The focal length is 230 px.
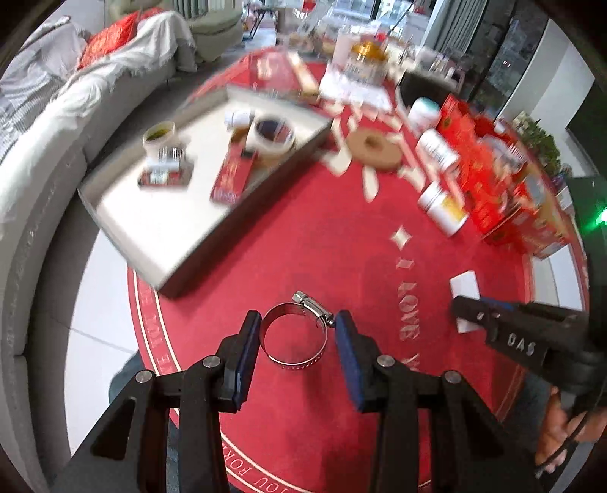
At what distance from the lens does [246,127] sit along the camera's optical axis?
269 mm

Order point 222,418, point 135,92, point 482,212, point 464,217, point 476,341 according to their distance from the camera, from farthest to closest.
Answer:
1. point 135,92
2. point 482,212
3. point 464,217
4. point 476,341
5. point 222,418

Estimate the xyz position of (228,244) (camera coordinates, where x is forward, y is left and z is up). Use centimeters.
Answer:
(21.7, 6.6, 1.5)

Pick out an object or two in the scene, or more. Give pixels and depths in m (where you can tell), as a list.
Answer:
- narrow red box (233, 175): 0.225 m
- shiny metal hose clamp ring (296, 336)
- small glass jar (161, 140)
- shallow grey rectangular tray (125, 224): 0.210 m
- round red cloth-covered bench (326, 235): 0.232 m

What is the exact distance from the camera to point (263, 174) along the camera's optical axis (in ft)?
0.815

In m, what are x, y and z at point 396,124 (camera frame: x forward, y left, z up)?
(0.350, -0.182, 0.248)

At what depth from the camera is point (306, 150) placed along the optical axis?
10.10 inches

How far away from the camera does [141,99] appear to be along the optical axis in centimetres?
80.3

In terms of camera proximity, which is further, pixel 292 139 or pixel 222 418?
pixel 292 139

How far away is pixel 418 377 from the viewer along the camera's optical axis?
67 mm

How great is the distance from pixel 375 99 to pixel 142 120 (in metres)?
1.252

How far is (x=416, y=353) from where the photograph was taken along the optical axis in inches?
7.53

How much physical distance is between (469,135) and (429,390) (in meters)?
0.398

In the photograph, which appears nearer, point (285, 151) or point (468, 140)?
point (285, 151)

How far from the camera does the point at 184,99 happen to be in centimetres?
103.9

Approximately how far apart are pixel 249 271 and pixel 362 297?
0.352 ft

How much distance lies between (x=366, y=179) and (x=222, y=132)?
8.15 inches

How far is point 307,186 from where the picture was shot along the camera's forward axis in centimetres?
25.6
